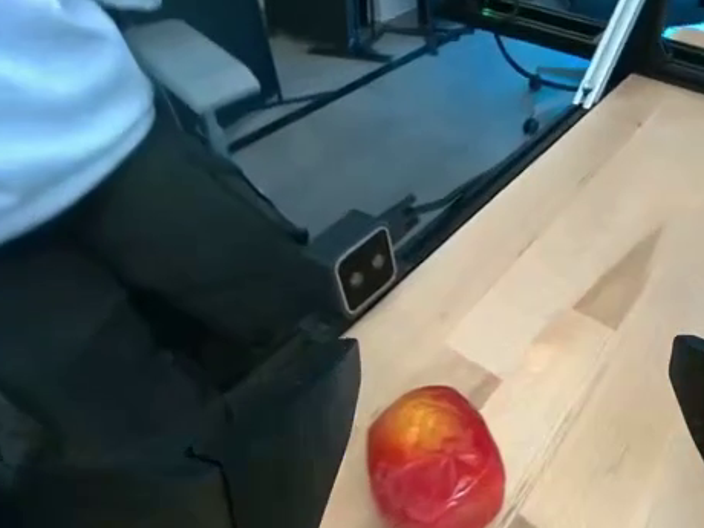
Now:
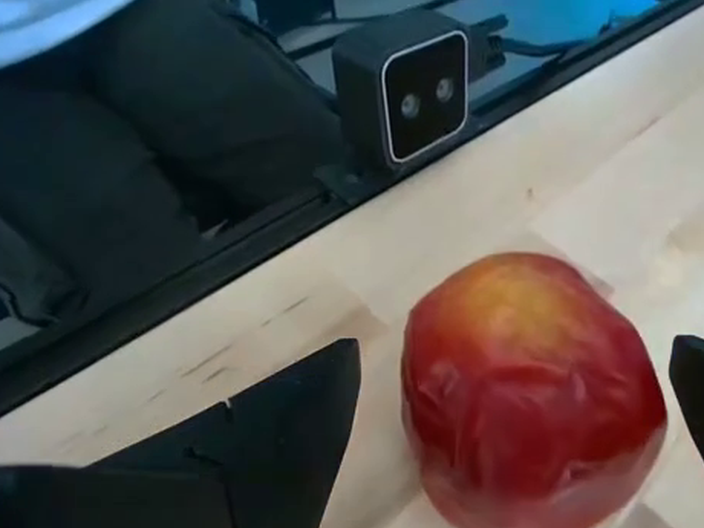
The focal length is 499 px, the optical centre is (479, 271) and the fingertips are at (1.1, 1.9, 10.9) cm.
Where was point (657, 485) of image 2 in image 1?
[528, 502]
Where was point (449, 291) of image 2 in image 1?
[386, 418]
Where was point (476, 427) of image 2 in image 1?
[402, 491]
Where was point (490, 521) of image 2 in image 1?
out of view
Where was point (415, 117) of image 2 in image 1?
[360, 284]
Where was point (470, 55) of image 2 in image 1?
[392, 235]
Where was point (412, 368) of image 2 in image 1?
[369, 464]
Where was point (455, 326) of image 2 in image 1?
[388, 440]
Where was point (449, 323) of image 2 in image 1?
[385, 438]
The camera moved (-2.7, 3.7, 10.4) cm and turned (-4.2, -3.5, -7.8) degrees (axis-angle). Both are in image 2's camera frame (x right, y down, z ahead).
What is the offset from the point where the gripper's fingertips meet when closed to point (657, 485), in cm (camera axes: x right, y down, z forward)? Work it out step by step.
In image 1: (528, 502)
Lens distortion: small
With the camera's turn undone = (528, 502) rotated by (4.2, 3.5, 7.8) degrees = (528, 467)
Parallax in x = 528 − 657 = -129 px
Pixels from centre = 528 − 479 = 49 px
Depth = (focal length × move right − pixels from centre × move ahead) ÷ parallax = (499 × (-2.7) − 49 × 10.4) ÷ (-129) = (-1347.3 − 509.6) ÷ (-129) = -1856.9 ÷ (-129) = 14.4 cm
Right of the camera = (x − centre x) × depth ÷ focal length = (657 − 479) × 14.4 ÷ 499 = 5.1 cm
Down from the camera = (y − centre y) × depth ÷ focal length = (485 − 271) × 14.4 ÷ 499 = 6.2 cm
From the fingertips = (right, down, depth) − fingertips = (5.1, 6.2, 14.4) − (1.1, 1.9, 10.9) = (4.0, 4.3, 3.5) cm
If I closed now, would that point be between the fingertips? no
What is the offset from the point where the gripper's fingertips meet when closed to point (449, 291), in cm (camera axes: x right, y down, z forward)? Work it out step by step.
In image 1: (386, 418)
Lens distortion: small
With the camera's turn undone = (386, 418) rotated by (4.2, 3.5, 7.8) degrees = (402, 366)
Parallax in y = 366 − 291 = 75 px
Pixels from centre = 366 − 271 = 95 px
Depth = (focal length × move down − pixels from centre × move ahead) ÷ parallax = (499 × 3.7 − 95 × 10.4) ÷ 75 = (1846.3 − 988) ÷ 75 = 858.3 ÷ 75 = 11.4 cm
Right of the camera = (x − centre x) × depth ÷ focal length = (449 − 479) × 11.4 ÷ 499 = -0.7 cm
Down from the camera = (y − centre y) × depth ÷ focal length = (291 − 271) × 11.4 ÷ 499 = 0.5 cm
From the fingertips = (right, down, depth) − fingertips = (-0.7, 0.5, 11.4) − (1.1, 1.9, 10.9) = (-1.8, -1.4, 0.5) cm
If I closed now, would that point be between the fingertips? maybe
